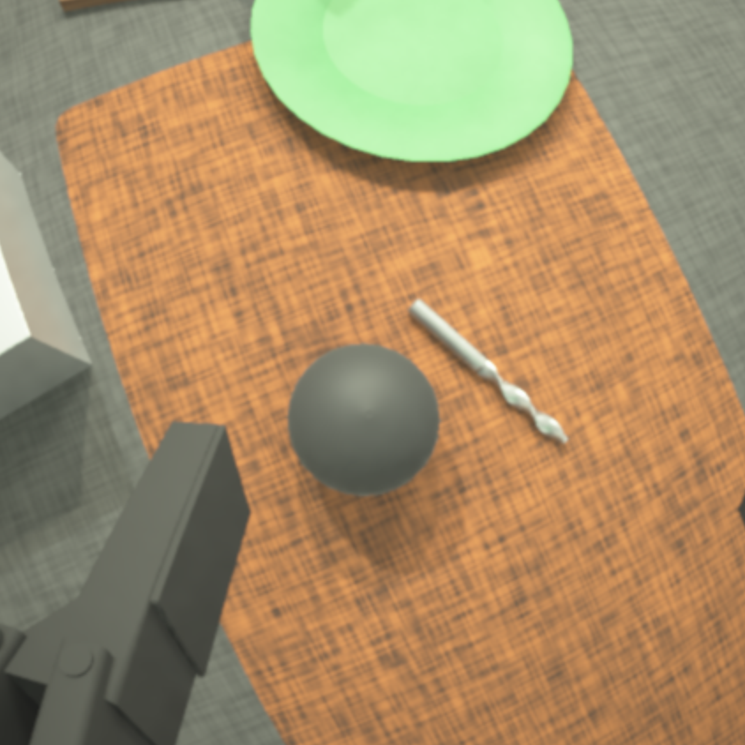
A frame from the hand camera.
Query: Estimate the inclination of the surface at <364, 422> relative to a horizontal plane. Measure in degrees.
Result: ~7°
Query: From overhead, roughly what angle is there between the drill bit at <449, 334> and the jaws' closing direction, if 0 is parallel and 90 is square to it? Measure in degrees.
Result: ~40°
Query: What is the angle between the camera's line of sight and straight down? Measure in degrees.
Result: ~9°
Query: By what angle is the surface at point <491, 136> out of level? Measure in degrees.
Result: ~11°
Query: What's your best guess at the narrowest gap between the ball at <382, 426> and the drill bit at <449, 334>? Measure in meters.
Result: ~0.031 m
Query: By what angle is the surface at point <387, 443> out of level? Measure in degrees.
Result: ~24°
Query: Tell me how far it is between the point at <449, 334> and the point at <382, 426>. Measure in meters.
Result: ~0.084 m
